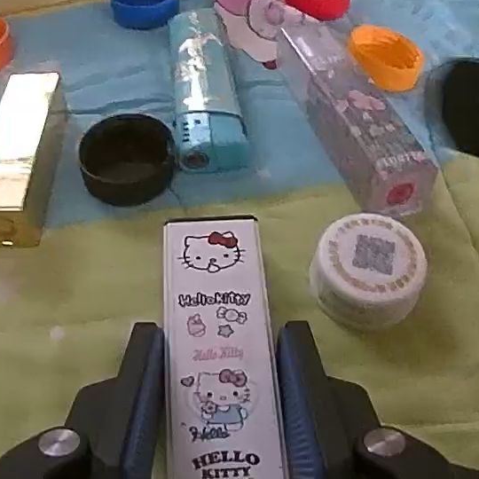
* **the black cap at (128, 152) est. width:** 2.9 cm.
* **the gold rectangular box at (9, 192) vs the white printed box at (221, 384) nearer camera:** The white printed box.
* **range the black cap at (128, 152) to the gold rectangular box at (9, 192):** 4.0 cm.
